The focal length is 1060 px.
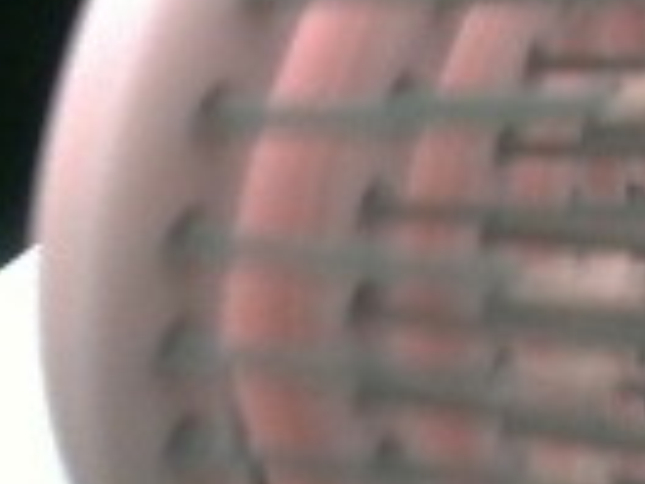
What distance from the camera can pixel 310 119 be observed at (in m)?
0.07

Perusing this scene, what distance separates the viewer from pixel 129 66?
6.5 centimetres

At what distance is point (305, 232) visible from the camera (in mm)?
68

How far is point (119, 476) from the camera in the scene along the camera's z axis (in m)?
0.07

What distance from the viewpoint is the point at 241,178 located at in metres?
0.07
